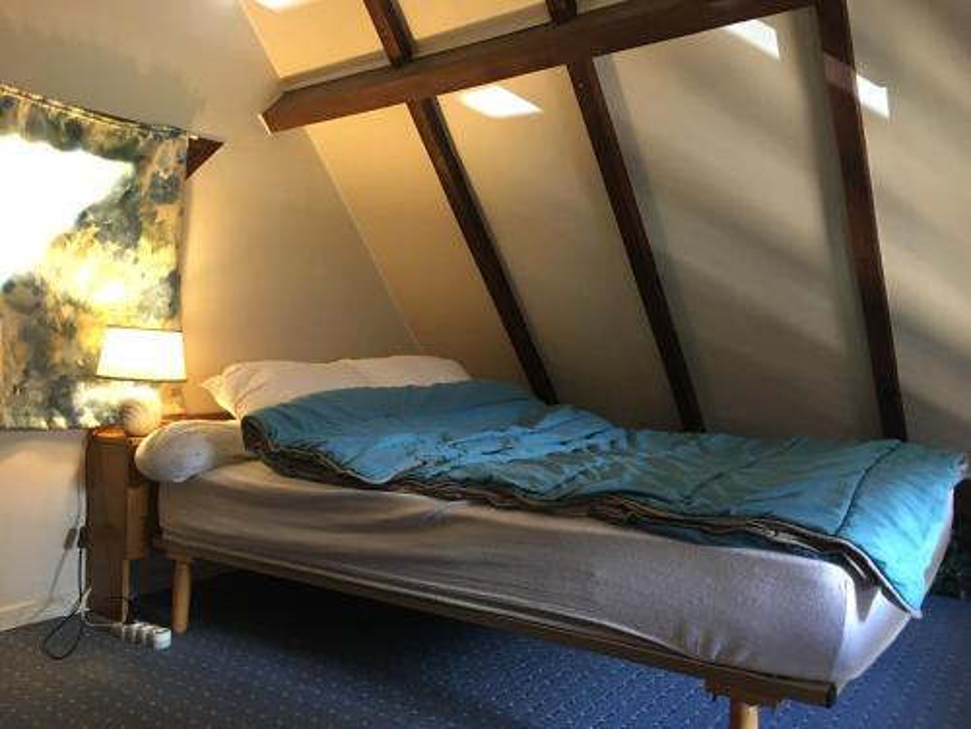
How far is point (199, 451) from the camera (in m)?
2.787
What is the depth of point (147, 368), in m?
2.904
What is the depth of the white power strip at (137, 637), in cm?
276.4
